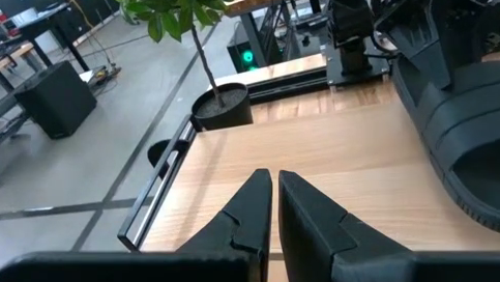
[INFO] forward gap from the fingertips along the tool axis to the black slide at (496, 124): 5.1 inches
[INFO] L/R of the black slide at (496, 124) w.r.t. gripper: Right
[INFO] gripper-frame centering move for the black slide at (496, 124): 6.6 inches to the right, 0.9 inches down
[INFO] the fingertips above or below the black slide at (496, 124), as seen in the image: Below
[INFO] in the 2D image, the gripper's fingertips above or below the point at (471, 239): Above
